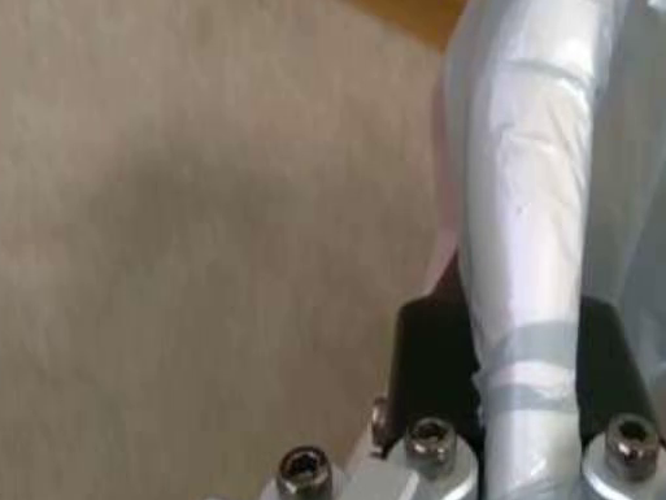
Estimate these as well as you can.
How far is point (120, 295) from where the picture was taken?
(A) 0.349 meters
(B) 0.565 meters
(A) 0.349 meters

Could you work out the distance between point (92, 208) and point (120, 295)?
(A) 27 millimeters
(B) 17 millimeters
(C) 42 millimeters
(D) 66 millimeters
(C) 42 millimeters

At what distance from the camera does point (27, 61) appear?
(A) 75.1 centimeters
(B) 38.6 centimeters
(B) 38.6 centimeters

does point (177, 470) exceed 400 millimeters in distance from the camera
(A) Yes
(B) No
(B) No

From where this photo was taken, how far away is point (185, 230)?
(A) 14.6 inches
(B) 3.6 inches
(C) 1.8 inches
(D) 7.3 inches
(A) 14.6 inches

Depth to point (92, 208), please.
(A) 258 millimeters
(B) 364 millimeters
(B) 364 millimeters

